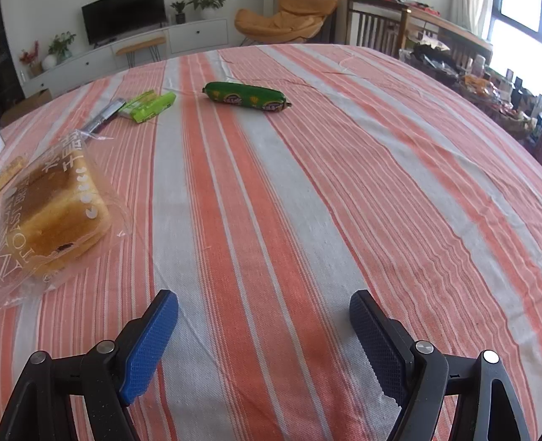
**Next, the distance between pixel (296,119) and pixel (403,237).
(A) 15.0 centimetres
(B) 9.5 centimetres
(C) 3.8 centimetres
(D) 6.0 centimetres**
A

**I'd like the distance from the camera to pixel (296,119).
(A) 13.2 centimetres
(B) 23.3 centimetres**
B

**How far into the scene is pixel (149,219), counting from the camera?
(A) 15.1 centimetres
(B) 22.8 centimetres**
A

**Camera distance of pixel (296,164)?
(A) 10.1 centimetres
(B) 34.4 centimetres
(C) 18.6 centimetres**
C

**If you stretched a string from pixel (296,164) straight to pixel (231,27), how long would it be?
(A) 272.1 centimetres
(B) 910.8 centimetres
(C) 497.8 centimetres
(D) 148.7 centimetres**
A

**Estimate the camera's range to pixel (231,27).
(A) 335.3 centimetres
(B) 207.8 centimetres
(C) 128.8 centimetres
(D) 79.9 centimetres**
B

